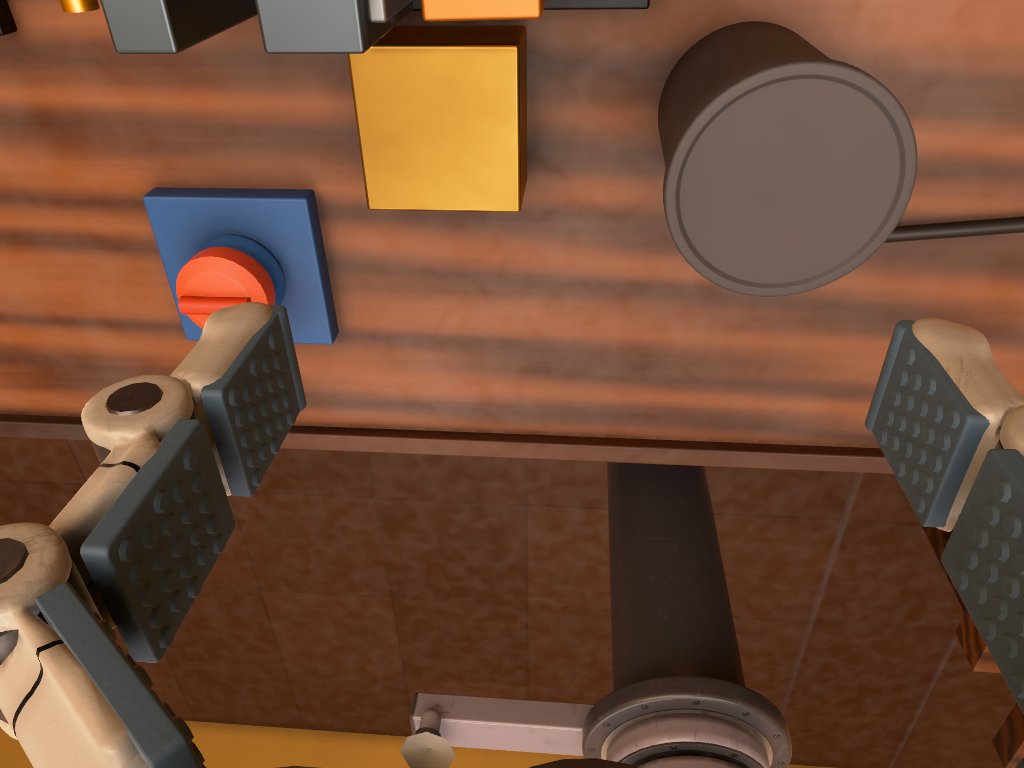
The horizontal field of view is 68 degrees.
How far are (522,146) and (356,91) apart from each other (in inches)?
3.73

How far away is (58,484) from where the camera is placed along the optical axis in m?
1.809

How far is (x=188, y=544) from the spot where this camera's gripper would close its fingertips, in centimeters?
7.2

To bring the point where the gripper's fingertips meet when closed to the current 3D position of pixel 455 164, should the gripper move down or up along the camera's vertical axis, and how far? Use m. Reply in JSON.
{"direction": "up", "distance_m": 0.118}

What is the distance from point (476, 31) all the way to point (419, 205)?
99 millimetres

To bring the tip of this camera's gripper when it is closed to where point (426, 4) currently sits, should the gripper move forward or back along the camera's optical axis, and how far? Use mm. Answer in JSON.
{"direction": "forward", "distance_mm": 172}

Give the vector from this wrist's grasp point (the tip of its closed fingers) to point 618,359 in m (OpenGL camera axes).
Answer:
(0.065, 0.014, -0.410)

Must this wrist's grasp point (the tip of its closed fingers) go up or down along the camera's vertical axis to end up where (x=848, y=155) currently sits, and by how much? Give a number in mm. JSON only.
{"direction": "up", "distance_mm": 95}

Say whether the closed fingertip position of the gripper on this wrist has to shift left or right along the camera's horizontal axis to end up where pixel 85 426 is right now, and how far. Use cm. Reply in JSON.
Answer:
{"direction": "left", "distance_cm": 7.3}

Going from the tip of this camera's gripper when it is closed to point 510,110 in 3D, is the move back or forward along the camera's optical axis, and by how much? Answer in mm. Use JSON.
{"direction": "forward", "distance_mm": 262}

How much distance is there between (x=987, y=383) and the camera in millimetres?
111

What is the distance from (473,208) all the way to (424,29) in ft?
0.331

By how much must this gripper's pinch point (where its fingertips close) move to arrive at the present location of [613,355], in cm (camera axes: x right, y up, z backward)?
(6.1, 1.7, -40.8)

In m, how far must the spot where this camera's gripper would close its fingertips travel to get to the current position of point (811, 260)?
0.259

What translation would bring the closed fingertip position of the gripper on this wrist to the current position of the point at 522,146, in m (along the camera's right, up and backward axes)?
(-0.007, 0.130, -0.288)

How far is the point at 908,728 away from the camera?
6.813 feet

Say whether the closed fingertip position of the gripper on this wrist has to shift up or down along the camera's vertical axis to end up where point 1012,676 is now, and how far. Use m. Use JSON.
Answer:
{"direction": "down", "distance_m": 0.040}

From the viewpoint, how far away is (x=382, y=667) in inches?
83.60

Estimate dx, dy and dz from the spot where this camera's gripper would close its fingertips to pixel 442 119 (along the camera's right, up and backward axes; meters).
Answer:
(-0.050, 0.138, -0.267)

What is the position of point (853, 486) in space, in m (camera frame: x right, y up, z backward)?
(0.725, -0.218, -1.603)
